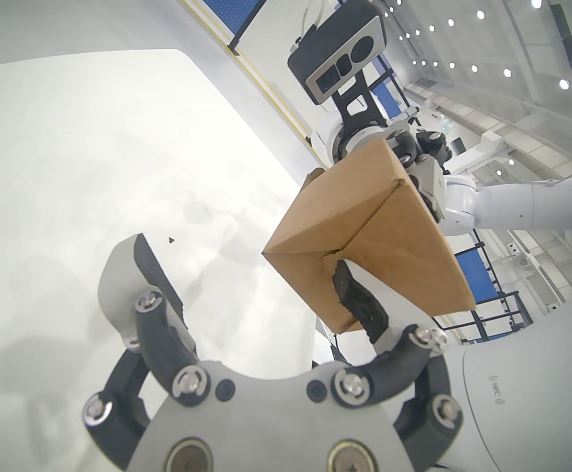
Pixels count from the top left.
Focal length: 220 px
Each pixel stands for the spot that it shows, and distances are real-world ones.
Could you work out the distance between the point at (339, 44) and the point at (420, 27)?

745.8 cm.

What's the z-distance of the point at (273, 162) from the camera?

58.5 cm.

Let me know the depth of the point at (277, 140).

222.5 cm.

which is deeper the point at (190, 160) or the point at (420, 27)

The point at (420, 27).

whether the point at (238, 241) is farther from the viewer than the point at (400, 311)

Yep.

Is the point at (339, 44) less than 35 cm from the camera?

Yep.

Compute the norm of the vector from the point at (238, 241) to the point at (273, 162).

31.4 cm.

